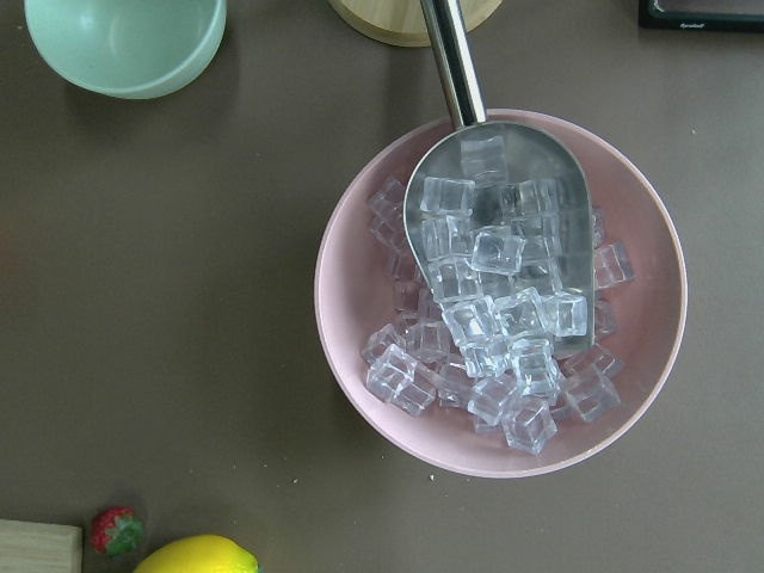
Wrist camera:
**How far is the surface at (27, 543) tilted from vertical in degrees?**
83

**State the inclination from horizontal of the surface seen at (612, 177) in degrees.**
76

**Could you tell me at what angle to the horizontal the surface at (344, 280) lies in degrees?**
74

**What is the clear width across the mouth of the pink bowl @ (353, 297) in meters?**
0.191

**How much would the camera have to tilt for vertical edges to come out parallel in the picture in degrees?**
86

